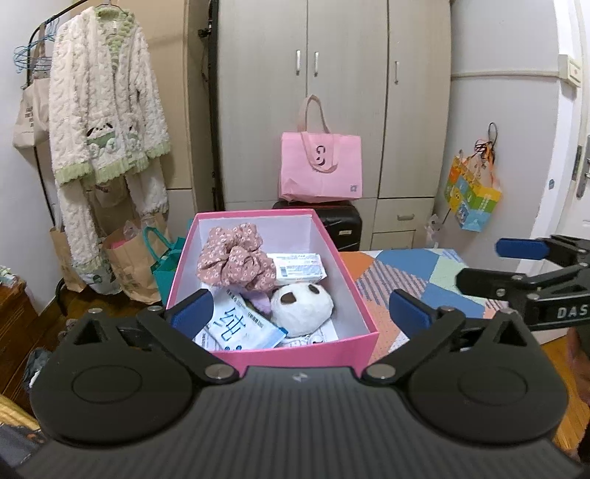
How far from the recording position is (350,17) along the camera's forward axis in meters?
0.873

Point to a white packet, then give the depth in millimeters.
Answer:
(298,266), 373 millimeters

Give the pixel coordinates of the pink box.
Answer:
(273, 348)

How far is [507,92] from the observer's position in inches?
27.85

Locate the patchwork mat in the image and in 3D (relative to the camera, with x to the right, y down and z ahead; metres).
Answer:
(424,265), at (0.261, 0.079, 0.521)

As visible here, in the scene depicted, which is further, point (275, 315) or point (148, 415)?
point (275, 315)

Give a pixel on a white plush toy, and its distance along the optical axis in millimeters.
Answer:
(300,306), 333 millimeters

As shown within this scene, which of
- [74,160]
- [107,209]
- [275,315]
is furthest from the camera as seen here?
[107,209]

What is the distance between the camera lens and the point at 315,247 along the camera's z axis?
465 millimetres

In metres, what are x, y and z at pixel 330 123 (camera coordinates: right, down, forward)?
(0.134, -0.427, 1.078)

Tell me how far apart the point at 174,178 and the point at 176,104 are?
35.2 centimetres

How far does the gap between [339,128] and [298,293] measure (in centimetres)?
91.6

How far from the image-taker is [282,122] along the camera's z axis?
3.457 feet

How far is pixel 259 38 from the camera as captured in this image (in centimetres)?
88.8

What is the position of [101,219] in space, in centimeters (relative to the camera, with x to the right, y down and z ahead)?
(-103.6, -4.4, 118.4)

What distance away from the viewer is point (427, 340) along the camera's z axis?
7.0 centimetres

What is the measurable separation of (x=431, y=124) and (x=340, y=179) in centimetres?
55.6

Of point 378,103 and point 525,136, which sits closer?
point 525,136

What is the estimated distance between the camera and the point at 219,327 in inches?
12.78

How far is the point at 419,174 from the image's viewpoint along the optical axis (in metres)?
1.236

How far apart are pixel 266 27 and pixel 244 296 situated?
1.019 meters
